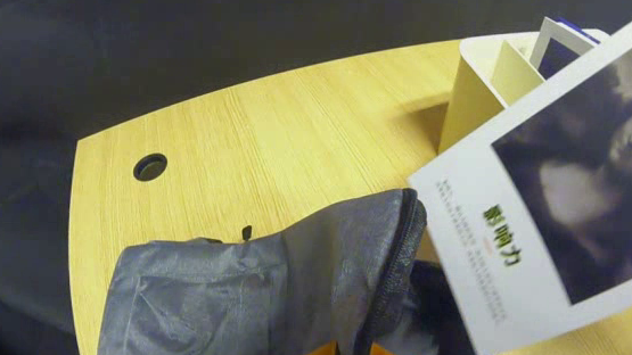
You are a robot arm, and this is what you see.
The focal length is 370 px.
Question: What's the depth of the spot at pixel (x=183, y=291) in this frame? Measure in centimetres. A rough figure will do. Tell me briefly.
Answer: Maybe 36cm.

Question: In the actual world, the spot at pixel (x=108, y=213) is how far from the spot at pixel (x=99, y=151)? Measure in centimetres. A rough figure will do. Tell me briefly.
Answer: Straight line: 16cm.

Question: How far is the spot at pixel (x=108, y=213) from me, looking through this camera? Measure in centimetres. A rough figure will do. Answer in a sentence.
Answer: The spot at pixel (x=108, y=213) sits about 47cm away.

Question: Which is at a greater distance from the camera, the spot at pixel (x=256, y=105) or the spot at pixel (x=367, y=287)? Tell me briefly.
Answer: The spot at pixel (x=256, y=105), by depth.

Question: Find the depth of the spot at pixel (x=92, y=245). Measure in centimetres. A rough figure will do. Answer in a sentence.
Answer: That's 44cm.

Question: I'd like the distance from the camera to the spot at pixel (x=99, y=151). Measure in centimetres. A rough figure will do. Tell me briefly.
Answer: About 56cm from the camera.

